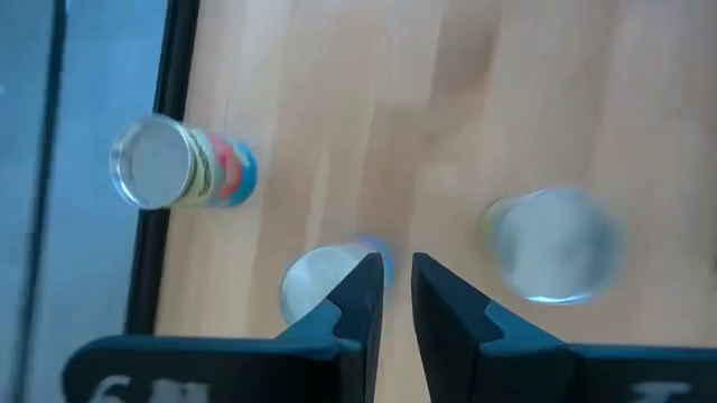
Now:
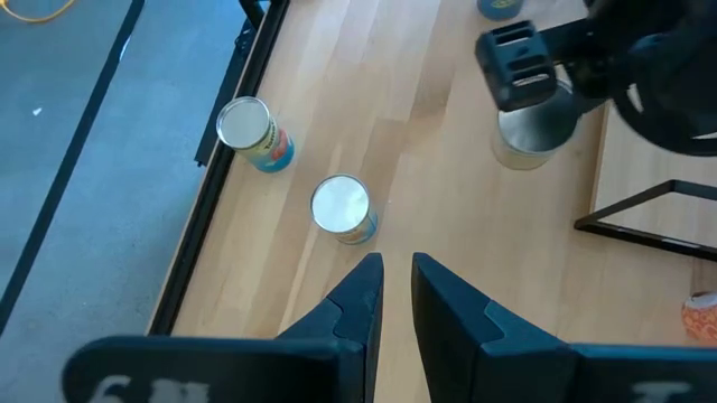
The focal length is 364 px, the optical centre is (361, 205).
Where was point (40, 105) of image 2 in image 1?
out of view
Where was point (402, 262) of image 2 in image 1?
hidden
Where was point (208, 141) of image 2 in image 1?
hidden
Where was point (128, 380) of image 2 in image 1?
on the gripper
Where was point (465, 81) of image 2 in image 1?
[520, 19]
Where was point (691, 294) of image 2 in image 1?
out of view
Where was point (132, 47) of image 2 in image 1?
[80, 0]
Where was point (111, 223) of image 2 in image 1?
[108, 212]
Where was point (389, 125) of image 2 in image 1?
[398, 114]
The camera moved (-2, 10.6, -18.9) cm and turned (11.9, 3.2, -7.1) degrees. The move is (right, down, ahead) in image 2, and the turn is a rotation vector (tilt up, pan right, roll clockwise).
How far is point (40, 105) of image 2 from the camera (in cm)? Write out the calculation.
In image 1: out of view, so can't triangulate
Depth ~ 167.8 cm
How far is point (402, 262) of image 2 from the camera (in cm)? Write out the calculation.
In image 1: hidden, so can't triangulate
Depth ~ 47.8 cm
